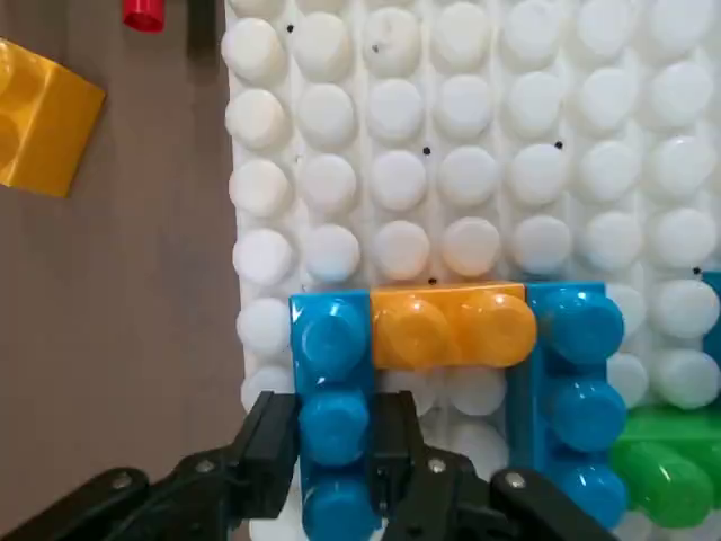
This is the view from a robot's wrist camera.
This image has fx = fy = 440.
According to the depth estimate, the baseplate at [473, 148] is 19.2 cm from the camera.
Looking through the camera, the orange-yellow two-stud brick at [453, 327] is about 16.4 cm away.
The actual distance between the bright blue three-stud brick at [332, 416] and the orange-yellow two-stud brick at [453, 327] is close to 6.0 cm.
